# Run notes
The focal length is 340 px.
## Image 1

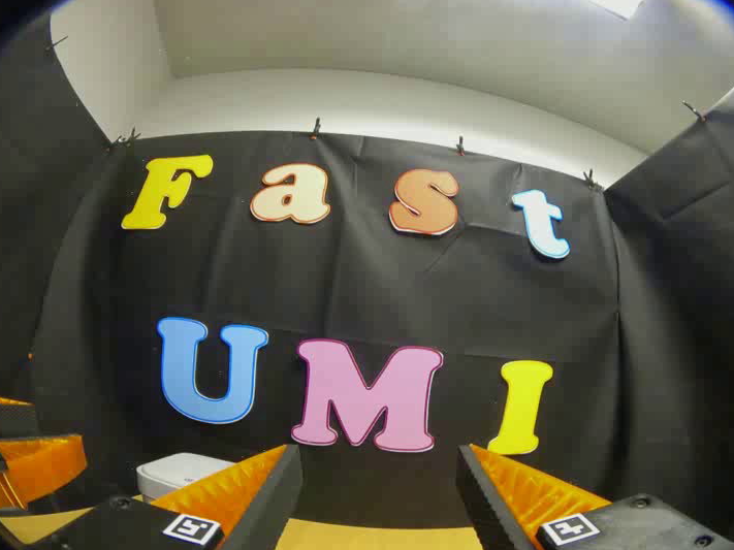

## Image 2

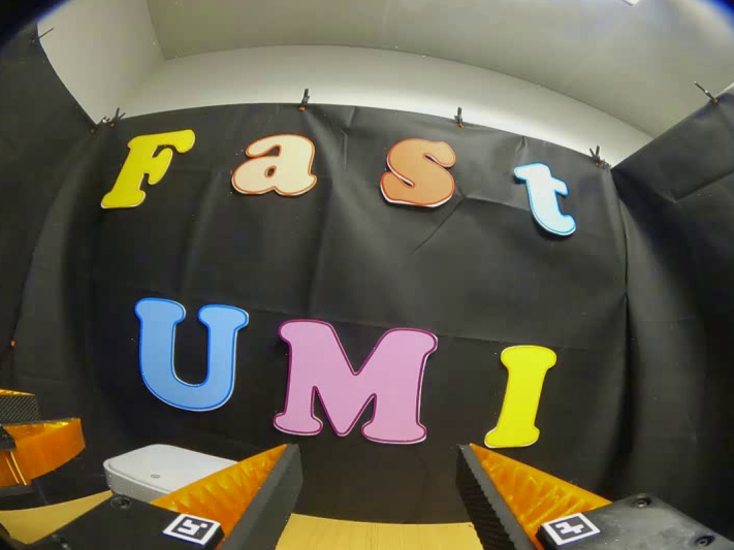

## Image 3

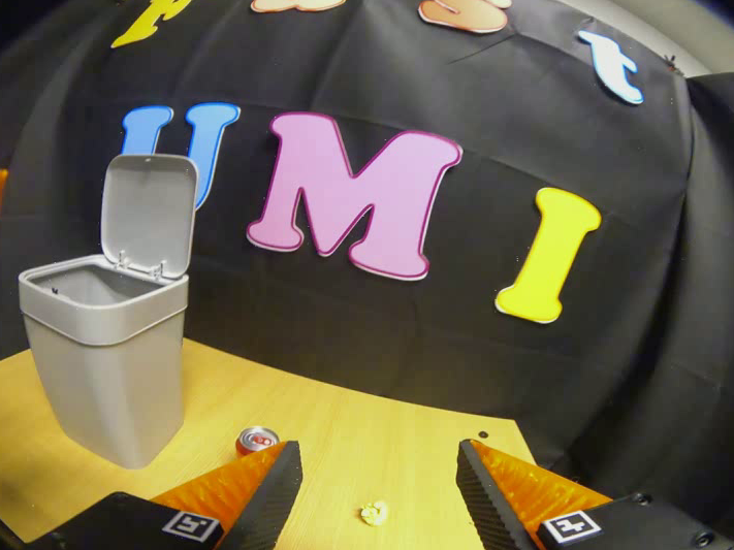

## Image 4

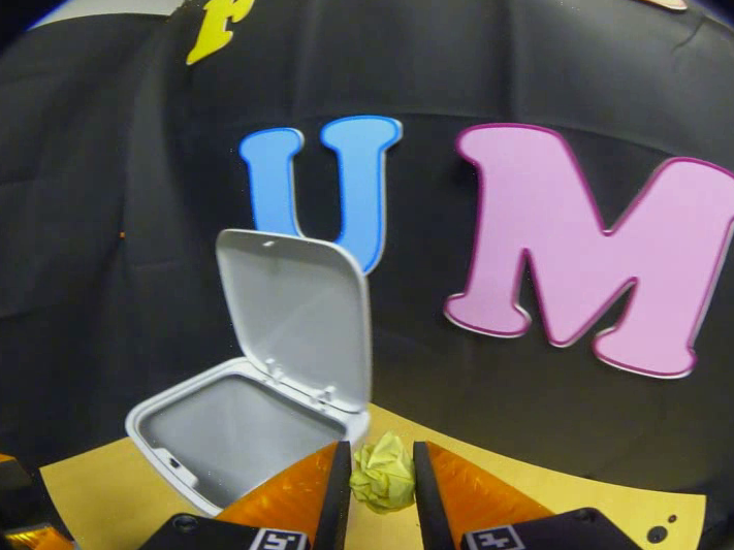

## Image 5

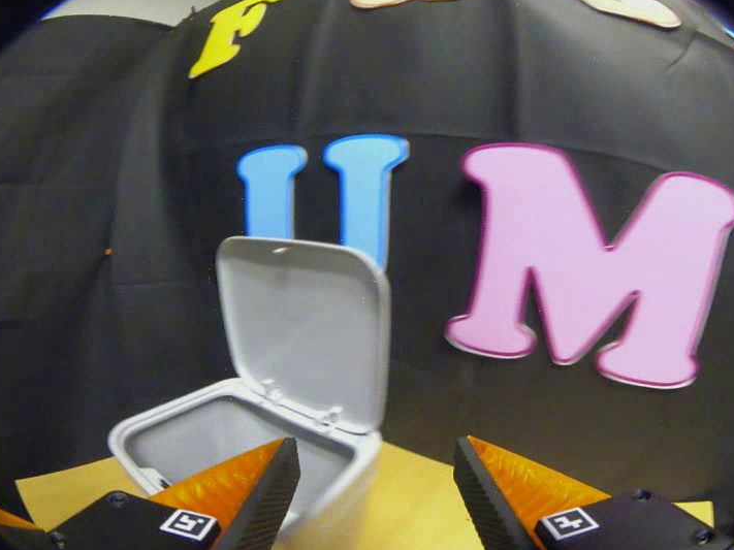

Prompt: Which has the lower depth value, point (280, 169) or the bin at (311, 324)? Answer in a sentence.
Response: The bin at (311, 324) is nearer the lens.

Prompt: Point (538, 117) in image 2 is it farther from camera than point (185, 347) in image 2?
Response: yes

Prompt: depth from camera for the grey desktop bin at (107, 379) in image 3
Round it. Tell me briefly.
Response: Around 0.27 m.

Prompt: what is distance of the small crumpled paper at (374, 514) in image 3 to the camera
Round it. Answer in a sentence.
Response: The small crumpled paper at (374, 514) in image 3 sits about 0.33 m away.

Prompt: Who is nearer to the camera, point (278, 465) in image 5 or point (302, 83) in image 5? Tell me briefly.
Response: Point (278, 465) in image 5.

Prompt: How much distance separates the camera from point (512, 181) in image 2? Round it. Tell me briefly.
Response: About 0.89 m.

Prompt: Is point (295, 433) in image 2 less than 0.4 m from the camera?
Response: no

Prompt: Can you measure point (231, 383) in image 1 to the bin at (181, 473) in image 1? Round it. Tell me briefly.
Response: About 0.35 m apart.

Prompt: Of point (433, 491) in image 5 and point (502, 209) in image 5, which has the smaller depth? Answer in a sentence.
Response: Point (502, 209) in image 5 is closer.

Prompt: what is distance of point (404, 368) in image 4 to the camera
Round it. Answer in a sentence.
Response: The depth is 0.55 m.

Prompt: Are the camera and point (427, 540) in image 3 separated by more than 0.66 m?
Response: no

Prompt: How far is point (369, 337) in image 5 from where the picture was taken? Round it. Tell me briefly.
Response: About 0.24 m from the camera.

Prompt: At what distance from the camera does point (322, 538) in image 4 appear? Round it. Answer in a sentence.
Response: I'd say 0.06 m.

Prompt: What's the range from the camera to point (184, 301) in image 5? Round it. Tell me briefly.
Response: 0.70 m.

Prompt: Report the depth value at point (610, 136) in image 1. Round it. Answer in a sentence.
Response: The depth is 2.30 m.

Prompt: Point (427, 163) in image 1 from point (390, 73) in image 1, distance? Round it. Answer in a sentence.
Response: The distance is about 2.03 m.

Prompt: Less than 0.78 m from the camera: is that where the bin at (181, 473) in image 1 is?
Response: yes

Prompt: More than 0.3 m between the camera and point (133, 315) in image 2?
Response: yes

